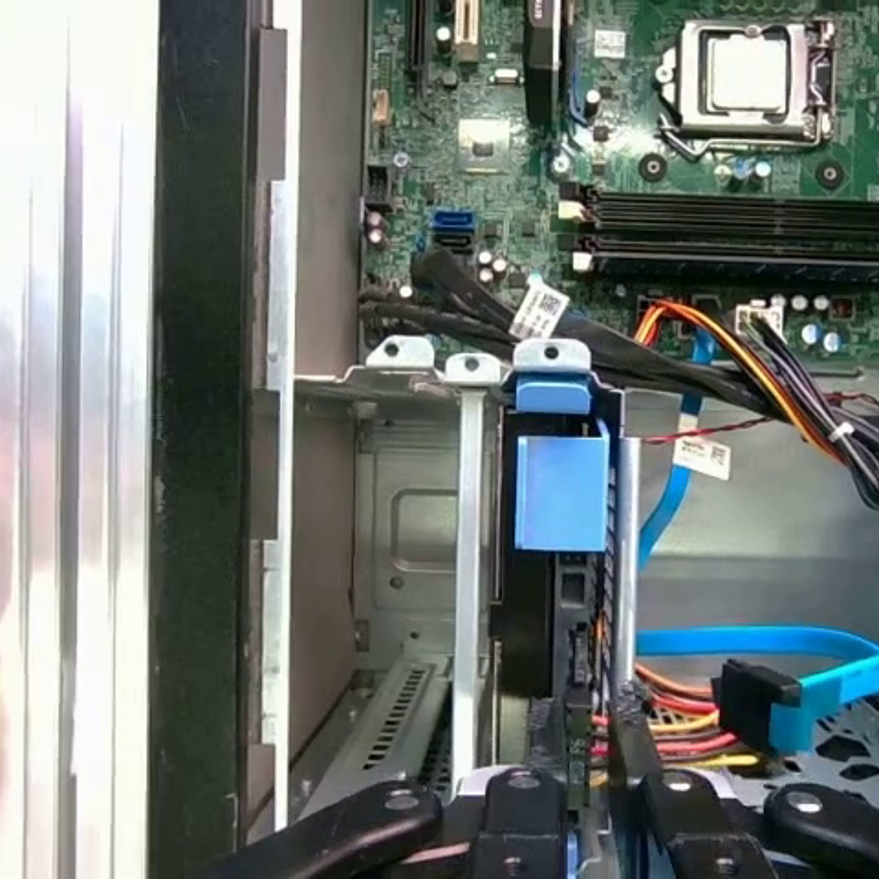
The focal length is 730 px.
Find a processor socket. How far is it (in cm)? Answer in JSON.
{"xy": [749, 83], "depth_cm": 29.7}
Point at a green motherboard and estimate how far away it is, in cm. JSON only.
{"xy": [456, 145], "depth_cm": 30.0}
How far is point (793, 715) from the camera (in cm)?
12.8
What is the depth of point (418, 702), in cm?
26.4
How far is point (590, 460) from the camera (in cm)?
16.6
